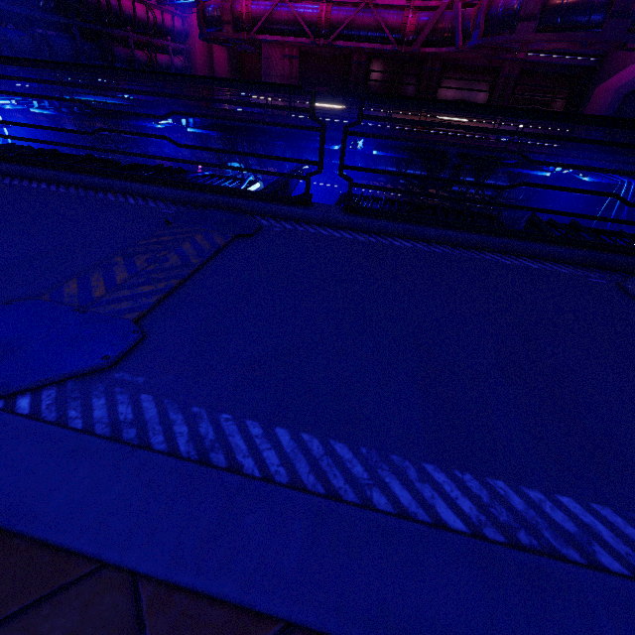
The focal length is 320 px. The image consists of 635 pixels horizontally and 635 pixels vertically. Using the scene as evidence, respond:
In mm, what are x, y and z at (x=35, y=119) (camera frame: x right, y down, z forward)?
(-15295, -10725, 17203)

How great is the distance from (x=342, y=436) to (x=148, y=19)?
118ft

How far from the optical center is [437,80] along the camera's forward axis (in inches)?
869

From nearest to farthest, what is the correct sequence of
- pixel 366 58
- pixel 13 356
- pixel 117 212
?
pixel 13 356 → pixel 117 212 → pixel 366 58

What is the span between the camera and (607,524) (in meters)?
1.37

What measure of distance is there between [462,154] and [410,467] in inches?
593

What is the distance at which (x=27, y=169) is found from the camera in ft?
15.0

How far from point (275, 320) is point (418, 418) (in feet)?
3.86

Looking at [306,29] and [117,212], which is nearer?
[117,212]

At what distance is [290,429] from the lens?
1.62m

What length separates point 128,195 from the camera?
4.38 metres

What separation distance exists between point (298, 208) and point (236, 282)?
1769 mm

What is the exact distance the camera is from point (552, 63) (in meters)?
20.5

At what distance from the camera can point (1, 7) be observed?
15922 mm

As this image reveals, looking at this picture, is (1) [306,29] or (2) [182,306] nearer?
(2) [182,306]

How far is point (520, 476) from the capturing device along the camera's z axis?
151cm

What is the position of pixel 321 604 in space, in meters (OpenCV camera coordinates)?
(0.01, 0.87, 0.97)

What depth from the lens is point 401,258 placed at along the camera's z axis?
343cm

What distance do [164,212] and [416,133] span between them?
16.5 metres

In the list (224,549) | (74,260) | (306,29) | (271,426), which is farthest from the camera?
(306,29)

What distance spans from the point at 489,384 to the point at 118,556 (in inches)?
78.9

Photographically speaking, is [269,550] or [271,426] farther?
[271,426]

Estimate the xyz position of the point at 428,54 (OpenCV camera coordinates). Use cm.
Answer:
(706, -1681, 2027)
